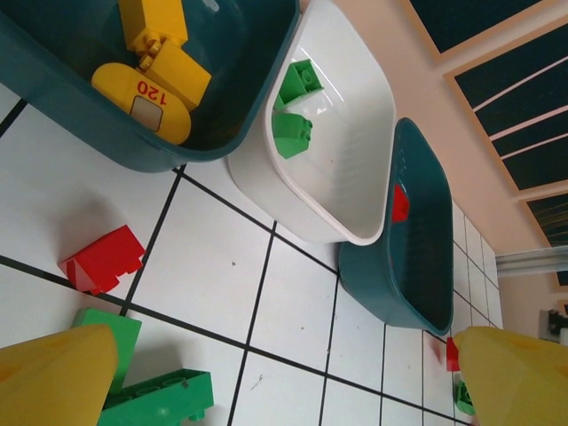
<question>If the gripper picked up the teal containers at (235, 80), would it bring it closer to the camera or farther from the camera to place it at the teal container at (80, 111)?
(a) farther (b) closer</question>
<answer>(b)</answer>
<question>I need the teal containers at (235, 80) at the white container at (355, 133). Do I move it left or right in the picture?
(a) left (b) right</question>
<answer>(b)</answer>
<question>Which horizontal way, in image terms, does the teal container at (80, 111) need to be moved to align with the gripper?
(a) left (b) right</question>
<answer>(b)</answer>
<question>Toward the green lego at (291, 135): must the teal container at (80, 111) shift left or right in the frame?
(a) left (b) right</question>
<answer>(b)</answer>
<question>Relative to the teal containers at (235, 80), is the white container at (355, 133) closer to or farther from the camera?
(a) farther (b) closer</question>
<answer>(a)</answer>
